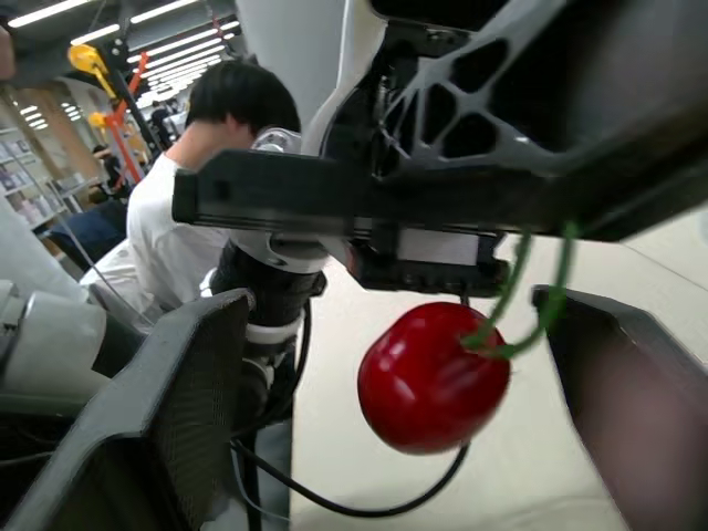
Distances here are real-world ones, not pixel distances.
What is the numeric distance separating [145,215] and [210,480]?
0.911 meters

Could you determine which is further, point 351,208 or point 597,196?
point 351,208

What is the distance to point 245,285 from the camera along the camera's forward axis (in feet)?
0.827

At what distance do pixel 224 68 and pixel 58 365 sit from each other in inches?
32.81

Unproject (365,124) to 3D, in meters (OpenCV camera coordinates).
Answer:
(0.003, -0.036, 0.109)

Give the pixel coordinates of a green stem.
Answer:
(552, 303)

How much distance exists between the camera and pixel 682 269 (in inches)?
15.75

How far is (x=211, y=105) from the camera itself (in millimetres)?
903

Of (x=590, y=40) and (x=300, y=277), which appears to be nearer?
(x=590, y=40)

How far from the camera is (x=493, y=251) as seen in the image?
10.4 centimetres

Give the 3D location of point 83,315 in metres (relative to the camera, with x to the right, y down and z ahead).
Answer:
(-0.161, 0.028, 0.259)

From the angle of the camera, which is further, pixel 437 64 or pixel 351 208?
pixel 351 208

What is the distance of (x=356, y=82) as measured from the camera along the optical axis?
0.372 feet

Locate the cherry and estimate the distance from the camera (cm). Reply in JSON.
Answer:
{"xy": [434, 377], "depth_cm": 7.9}

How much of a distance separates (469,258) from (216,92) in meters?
0.929

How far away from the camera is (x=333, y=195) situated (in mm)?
91

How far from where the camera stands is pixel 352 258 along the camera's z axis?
0.105m

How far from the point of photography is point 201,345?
2.86 inches

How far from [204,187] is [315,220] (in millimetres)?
24
